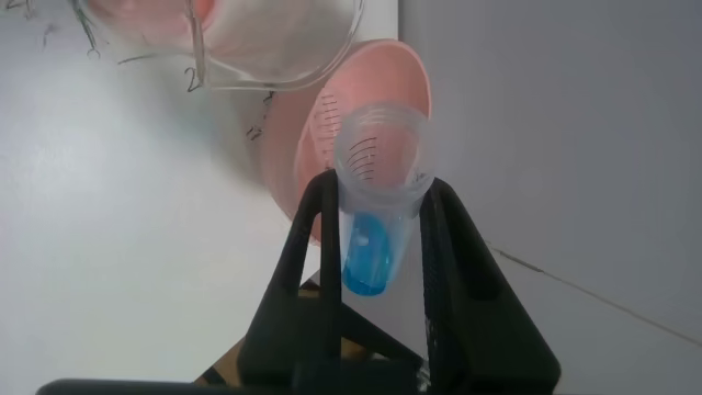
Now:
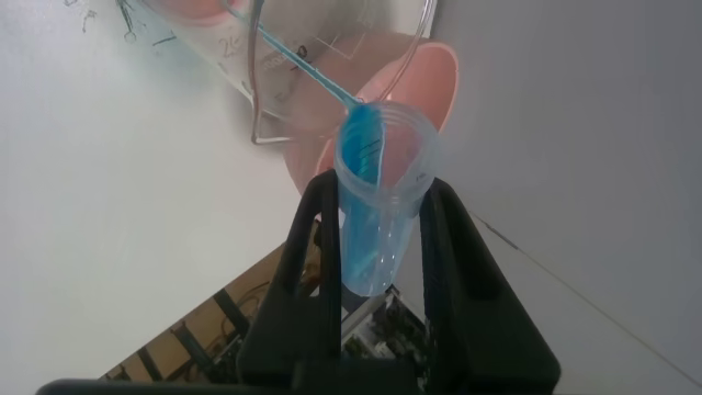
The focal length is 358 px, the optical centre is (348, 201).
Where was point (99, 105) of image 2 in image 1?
[63, 125]
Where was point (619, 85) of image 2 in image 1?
[586, 63]
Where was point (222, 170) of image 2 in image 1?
[204, 207]
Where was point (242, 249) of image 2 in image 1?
[238, 307]
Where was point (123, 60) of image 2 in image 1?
[87, 78]
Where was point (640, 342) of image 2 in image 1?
out of view
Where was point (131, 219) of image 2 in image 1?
[104, 263]
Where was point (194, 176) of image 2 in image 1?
[174, 212]
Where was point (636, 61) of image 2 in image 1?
[595, 36]
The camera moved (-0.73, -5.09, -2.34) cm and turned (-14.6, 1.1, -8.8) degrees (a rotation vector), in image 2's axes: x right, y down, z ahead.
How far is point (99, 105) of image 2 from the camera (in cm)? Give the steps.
Same point in image 1: (63, 125)
Lens distortion: small
With the camera's turn undone = (63, 125) rotated by (14.6, -1.1, 8.8) degrees = (43, -31)
Disparity in y = -31 − 105 = -136 px
Pixels from centre = -31 − 201 = -232 px
Depth = (focal length × move down − pixels from centre × move ahead) / disparity = (358 × (-5.09) − (-232) × (-2.34)) / (-136) = (-1822.22 − 542.88) / (-136) = -2365.1 / (-136) = 17.4 cm
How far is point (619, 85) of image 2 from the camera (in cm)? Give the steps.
Same point in image 1: (586, 63)
Lens distortion: small
With the camera's turn undone = (586, 63) rotated by (14.6, -1.1, 8.8) degrees = (634, -7)
Disparity in y = -7 − 85 = -92 px
Pixels from centre = -7 − 201 = -208 px
Depth = (focal length × move down − pixels from centre × move ahead) / disparity = (358 × (-5.09) − (-208) × (-2.34)) / (-92) = (-1822.22 − 486.72) / (-92) = -2308.94 / (-92) = 25.1 cm
